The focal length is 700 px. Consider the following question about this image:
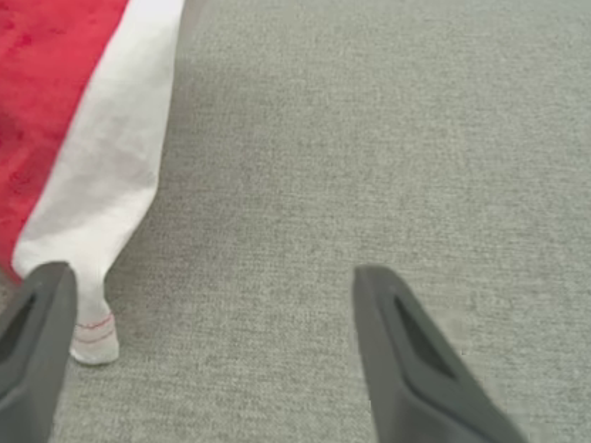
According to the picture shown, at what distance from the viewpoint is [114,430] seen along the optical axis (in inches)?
6.94

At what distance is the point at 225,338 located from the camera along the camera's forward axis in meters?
0.200

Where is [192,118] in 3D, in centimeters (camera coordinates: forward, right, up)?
(28.5, -4.2, 4.2)

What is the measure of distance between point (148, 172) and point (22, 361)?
0.108 metres

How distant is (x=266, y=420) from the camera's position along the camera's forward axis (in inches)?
7.17

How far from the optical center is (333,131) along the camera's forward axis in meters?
0.282

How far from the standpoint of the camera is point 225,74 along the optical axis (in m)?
0.316

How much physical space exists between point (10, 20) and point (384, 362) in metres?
0.140

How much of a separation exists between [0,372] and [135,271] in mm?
137

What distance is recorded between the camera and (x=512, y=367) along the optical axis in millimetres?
200

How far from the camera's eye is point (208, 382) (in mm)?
189

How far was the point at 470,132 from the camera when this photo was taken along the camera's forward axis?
285 millimetres

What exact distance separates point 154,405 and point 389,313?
105 millimetres

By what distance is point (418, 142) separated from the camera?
278 mm

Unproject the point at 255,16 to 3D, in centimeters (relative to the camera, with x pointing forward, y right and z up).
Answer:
(37.5, -2.2, 10.9)

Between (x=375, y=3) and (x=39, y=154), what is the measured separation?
0.270 m

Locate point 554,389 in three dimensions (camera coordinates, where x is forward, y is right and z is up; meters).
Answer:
(0.196, 0.067, -0.044)
